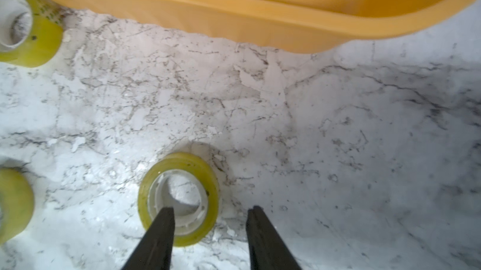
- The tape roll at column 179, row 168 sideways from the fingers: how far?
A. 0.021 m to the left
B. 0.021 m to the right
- A
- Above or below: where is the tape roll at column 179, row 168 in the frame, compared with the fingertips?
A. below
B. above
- B
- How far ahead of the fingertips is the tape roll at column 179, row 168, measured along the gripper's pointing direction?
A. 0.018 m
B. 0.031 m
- B
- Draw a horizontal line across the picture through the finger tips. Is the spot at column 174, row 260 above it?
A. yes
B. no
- B
